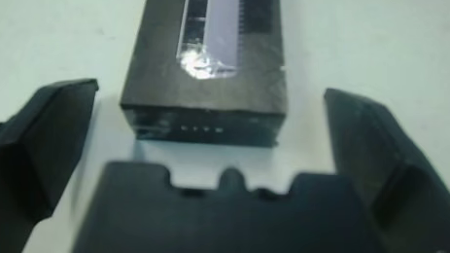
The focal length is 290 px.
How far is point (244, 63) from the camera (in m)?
0.10
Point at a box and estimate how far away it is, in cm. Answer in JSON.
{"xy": [205, 81], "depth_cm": 9.4}
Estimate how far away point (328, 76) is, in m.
0.12
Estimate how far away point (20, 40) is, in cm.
13.6
